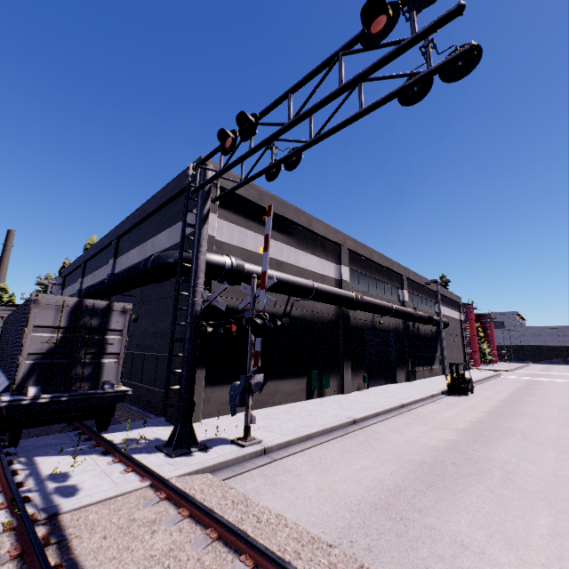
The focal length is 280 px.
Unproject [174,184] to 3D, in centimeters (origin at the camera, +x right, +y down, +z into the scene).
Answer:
(-540, -492, 1398)

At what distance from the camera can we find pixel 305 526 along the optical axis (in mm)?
5062

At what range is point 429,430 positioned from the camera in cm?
1127

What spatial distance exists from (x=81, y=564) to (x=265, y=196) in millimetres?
14044

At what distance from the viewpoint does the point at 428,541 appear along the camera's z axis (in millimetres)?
4738

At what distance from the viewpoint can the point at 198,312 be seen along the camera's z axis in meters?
8.70

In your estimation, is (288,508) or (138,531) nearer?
(138,531)

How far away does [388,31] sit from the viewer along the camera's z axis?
14.8 ft

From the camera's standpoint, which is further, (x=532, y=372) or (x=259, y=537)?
(x=532, y=372)

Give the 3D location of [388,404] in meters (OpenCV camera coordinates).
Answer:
(5.56, 6.37, 15.15)

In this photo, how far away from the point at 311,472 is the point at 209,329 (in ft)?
16.8

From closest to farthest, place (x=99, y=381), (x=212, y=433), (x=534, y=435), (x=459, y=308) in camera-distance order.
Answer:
(x=99, y=381) → (x=212, y=433) → (x=534, y=435) → (x=459, y=308)

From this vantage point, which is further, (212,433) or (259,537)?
(212,433)

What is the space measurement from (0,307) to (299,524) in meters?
21.7

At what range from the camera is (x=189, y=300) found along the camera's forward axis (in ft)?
28.5

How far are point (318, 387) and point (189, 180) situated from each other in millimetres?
12816

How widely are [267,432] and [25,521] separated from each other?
645 cm

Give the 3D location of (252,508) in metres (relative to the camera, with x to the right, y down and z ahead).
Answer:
(-0.62, 4.24, 5.40)

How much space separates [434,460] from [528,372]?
52.5m

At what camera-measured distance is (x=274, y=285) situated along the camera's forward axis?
42.7 ft

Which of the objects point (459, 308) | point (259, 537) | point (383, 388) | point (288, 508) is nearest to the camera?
point (259, 537)

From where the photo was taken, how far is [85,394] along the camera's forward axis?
7.86m

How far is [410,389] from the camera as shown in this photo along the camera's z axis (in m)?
20.7
